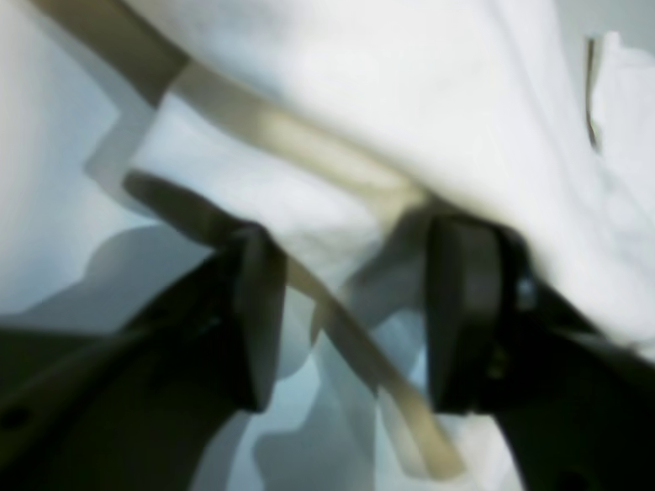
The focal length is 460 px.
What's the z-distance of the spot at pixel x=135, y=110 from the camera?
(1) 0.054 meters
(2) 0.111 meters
(2) 0.111 meters
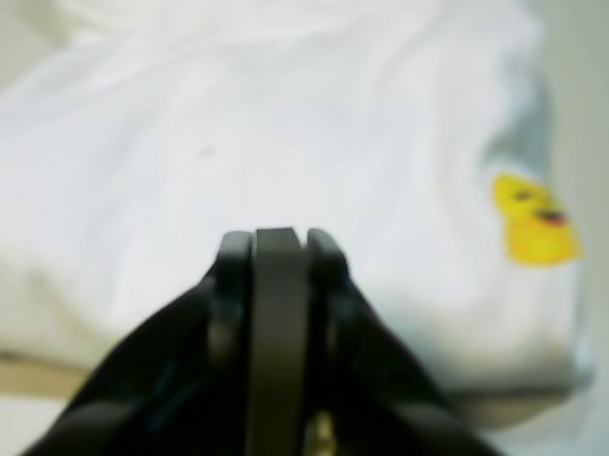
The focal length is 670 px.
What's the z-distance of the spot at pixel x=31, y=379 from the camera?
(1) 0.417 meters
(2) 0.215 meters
(2) 0.215 meters
